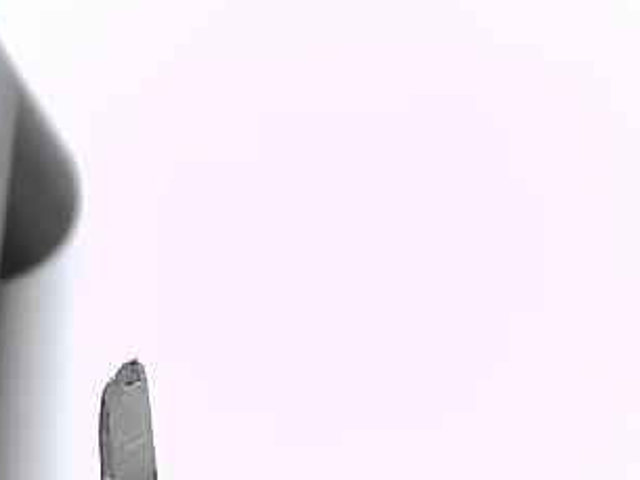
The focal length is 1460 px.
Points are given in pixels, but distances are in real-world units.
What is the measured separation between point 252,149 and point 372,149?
2.9 cm

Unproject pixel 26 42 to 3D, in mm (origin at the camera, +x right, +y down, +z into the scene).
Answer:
(-76, -51, 364)

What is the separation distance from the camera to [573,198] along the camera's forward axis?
11.85 inches

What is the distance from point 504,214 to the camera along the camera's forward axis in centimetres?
30.3

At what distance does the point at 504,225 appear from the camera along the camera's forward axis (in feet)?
0.990

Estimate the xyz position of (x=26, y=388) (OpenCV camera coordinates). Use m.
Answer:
(-0.066, 0.033, 0.317)

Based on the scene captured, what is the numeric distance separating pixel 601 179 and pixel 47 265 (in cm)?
12.6

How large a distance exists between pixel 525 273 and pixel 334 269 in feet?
0.134

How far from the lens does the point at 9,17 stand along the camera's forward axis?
14.56 inches

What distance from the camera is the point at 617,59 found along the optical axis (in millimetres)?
315

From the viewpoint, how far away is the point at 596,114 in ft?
1.014

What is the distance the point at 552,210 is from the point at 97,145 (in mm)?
111

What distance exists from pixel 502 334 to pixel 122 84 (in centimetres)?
11.8

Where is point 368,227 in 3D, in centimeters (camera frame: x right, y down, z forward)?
(1.0, -0.3, 31.0)

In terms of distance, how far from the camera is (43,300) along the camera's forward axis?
1.070 ft

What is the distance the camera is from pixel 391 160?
0.317 meters

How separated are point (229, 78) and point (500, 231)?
0.080 meters

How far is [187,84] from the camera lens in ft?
1.129
